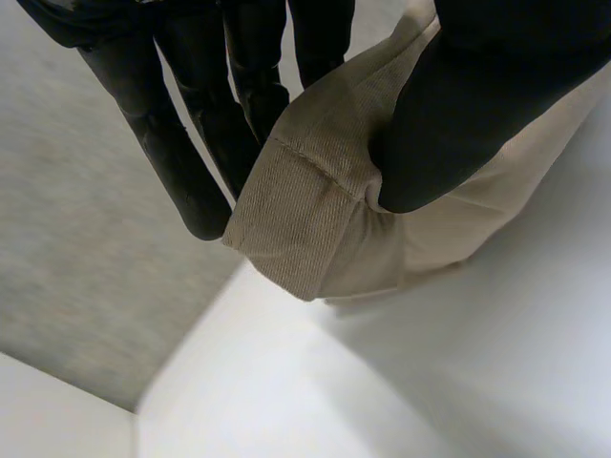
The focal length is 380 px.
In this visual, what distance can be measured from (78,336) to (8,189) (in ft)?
0.918

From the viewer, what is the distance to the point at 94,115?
65.1 centimetres

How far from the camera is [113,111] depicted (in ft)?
2.169

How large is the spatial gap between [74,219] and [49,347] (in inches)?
9.19

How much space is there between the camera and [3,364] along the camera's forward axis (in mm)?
597

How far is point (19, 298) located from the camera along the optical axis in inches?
25.01

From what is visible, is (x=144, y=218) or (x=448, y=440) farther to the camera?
(x=144, y=218)

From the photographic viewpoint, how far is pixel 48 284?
2.133 feet

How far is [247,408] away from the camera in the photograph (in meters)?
0.481

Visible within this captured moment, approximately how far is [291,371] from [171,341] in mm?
382

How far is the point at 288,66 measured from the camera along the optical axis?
0.784 metres

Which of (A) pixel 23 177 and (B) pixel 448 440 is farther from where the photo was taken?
(A) pixel 23 177

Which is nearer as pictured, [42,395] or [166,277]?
[42,395]

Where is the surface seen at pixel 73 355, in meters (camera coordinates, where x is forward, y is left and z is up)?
(0.678, 0.426, -0.225)

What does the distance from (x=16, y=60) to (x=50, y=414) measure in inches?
22.26

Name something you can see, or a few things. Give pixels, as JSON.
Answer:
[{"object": "garment", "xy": [315, 215]}]

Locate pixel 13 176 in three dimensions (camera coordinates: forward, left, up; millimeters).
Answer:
(614, 484, 91)

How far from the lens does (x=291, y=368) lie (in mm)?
466
